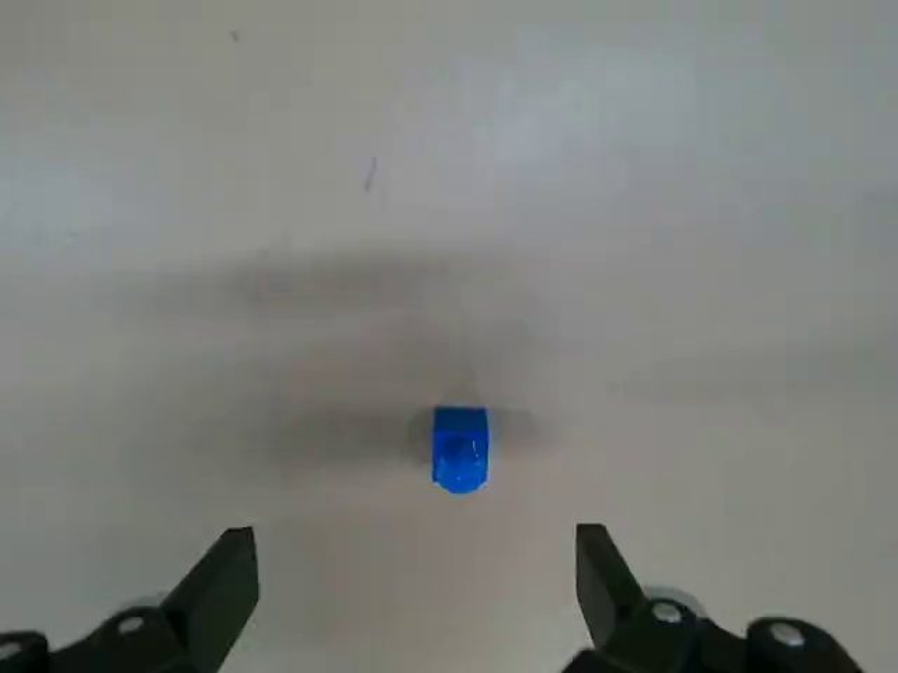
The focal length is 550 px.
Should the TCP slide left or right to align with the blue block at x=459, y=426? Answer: right
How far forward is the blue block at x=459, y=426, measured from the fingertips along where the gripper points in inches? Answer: 5.6
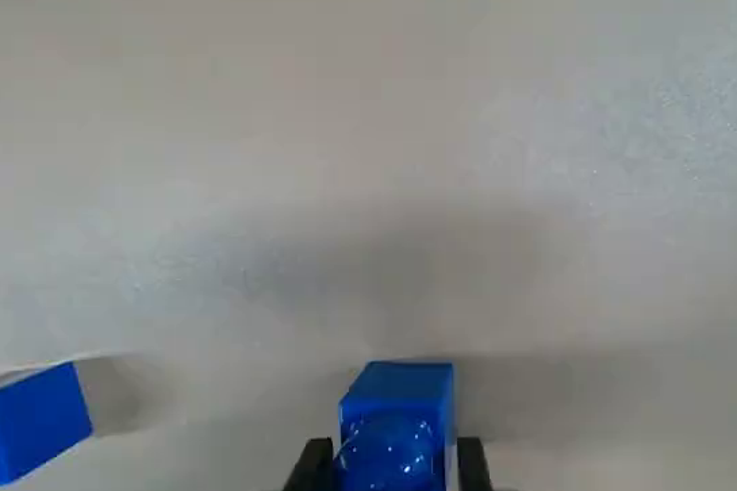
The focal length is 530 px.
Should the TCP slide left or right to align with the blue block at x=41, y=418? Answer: left
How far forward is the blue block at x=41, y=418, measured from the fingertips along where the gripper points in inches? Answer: 0.8
